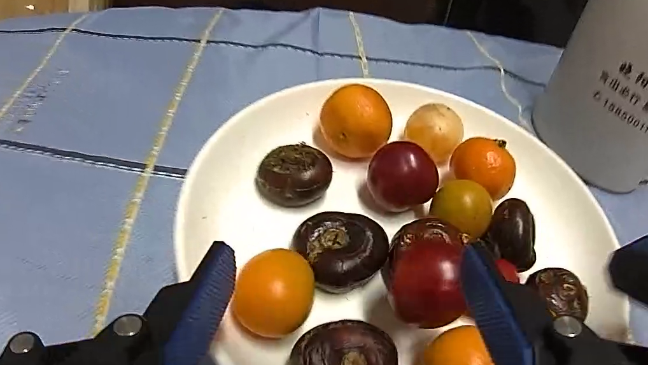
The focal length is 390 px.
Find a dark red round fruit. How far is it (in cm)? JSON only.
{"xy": [400, 174], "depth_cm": 21.3}
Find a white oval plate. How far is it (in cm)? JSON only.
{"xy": [219, 202], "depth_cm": 19.4}
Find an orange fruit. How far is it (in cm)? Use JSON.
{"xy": [273, 297], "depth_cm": 14.3}
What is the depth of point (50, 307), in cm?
14.3
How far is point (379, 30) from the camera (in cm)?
43.4
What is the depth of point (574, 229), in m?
0.229
